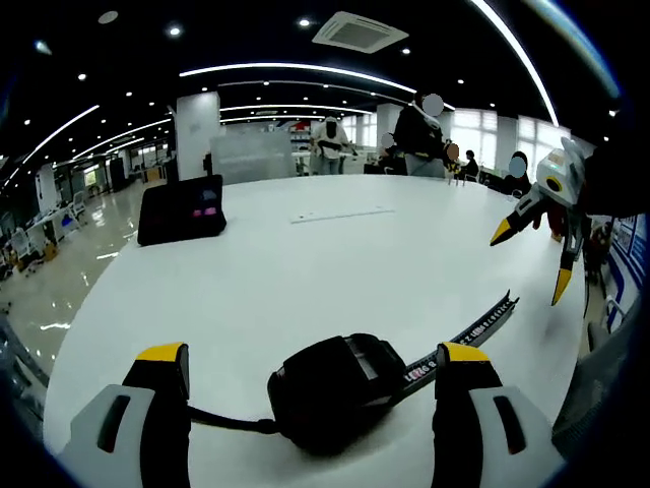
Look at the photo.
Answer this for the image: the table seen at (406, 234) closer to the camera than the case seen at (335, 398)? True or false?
False
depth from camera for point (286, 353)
0.190 meters
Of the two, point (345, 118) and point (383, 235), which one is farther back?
Point (345, 118)
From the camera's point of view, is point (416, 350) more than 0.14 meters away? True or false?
True
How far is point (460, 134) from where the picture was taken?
4.628 meters
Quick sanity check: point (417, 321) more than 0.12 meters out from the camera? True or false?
True
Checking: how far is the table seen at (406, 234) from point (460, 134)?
6.572 meters
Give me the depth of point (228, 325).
0.216 meters
